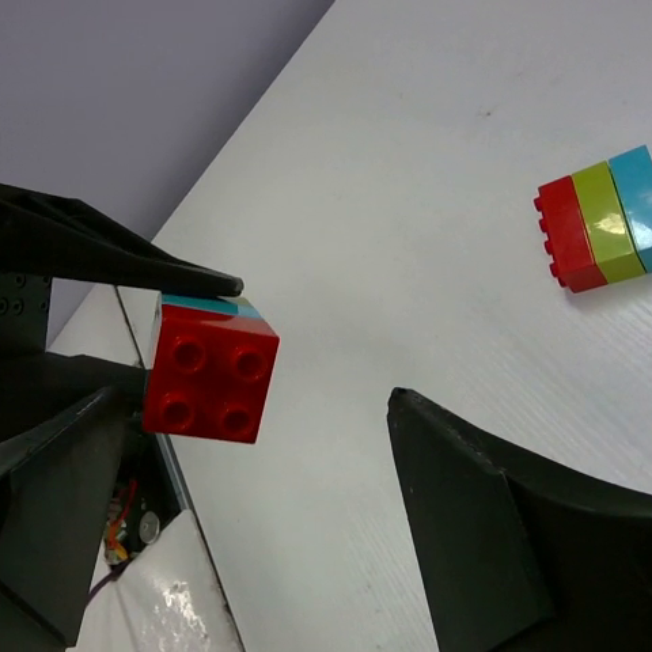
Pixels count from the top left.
Operator: Which half of a mirrored copy of this photo contains the red lego near 575,268, right or left? Format: JSON
Robot: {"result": "left"}
Operator: If the three-brick block near 607,224 gets towed away from the middle of the image, which side goes last, left or right? Format: JSON
Robot: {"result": "left"}
